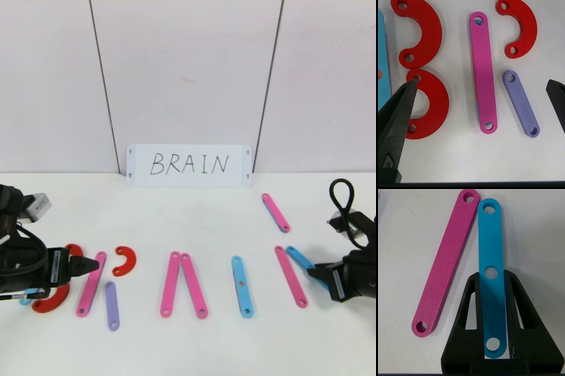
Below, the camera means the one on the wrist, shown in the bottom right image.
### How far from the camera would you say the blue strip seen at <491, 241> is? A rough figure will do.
13 cm

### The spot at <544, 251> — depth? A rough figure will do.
13 cm

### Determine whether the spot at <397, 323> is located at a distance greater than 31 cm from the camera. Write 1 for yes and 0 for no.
0

